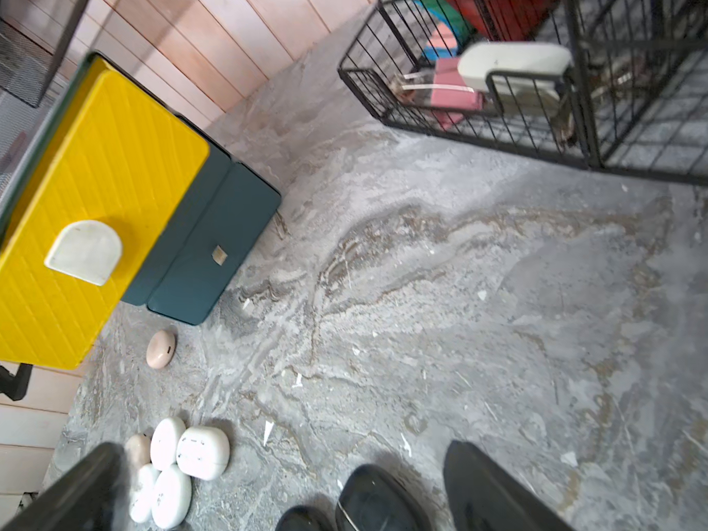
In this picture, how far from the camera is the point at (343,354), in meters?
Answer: Around 0.279 m.
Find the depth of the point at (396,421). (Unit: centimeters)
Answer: Maybe 23.8 cm.
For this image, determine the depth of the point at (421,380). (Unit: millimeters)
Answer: It's roughly 238 mm from the lens.
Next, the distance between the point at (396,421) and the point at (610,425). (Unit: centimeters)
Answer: My estimate is 10.7 cm.
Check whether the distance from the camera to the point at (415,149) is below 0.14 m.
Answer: nope
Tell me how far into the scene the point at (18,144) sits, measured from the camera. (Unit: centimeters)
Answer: 54.2 cm.
